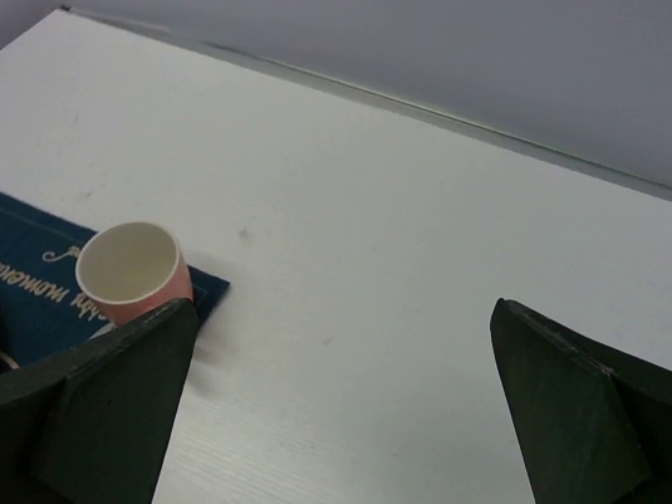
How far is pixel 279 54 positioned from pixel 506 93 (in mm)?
322

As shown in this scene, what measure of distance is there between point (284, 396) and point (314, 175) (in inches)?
10.44

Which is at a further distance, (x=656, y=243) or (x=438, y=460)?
(x=656, y=243)

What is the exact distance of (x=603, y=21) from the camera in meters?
0.498

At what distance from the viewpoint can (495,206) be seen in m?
0.576

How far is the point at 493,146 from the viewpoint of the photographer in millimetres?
631

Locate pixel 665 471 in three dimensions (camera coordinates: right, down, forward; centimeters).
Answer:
(4.5, 3.0, 6.8)

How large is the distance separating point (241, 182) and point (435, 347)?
0.288m

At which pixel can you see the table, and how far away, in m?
[382,255], 0.532 m

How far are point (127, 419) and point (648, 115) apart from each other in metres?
0.640

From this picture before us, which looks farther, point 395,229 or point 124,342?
point 395,229

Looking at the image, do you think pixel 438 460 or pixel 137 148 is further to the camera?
pixel 137 148

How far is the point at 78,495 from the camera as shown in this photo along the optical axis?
0.087m

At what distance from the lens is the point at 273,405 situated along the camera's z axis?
0.441 metres

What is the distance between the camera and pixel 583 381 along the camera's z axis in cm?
9.1

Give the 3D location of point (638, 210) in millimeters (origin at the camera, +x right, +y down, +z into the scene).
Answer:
(362, -50, 582)

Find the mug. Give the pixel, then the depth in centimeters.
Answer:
(132, 269), 43.7 centimeters

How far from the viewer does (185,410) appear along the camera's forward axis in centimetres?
43.5

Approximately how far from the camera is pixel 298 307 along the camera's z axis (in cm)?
49.4
